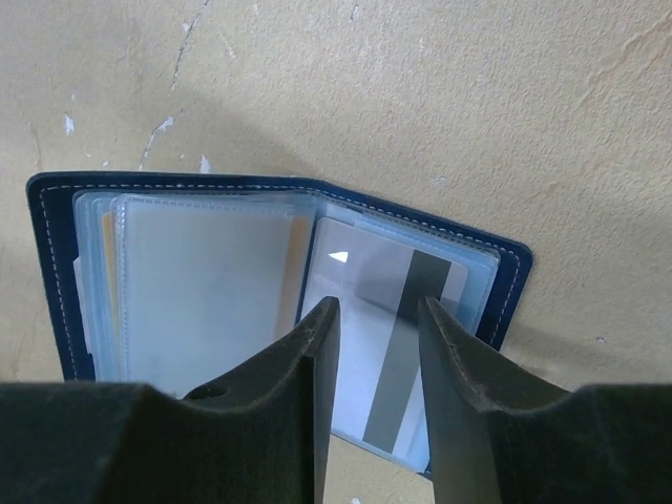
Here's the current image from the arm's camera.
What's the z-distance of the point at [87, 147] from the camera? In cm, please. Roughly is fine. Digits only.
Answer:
21
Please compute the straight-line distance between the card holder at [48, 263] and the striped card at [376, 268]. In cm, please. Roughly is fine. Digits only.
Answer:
10
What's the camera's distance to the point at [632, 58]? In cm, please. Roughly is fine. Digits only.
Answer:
11
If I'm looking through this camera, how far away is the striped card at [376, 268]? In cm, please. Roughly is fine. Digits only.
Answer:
16
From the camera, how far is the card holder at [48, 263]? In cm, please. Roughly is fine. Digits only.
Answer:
14
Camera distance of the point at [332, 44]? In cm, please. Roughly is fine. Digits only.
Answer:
14
